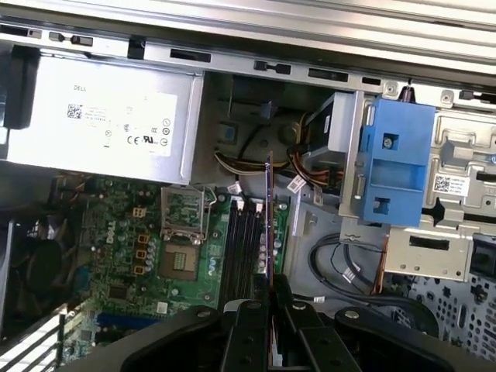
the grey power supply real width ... 7.5 cm
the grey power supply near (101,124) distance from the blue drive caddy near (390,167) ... 20.2 cm
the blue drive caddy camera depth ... 20.9 cm
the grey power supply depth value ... 21.2 cm
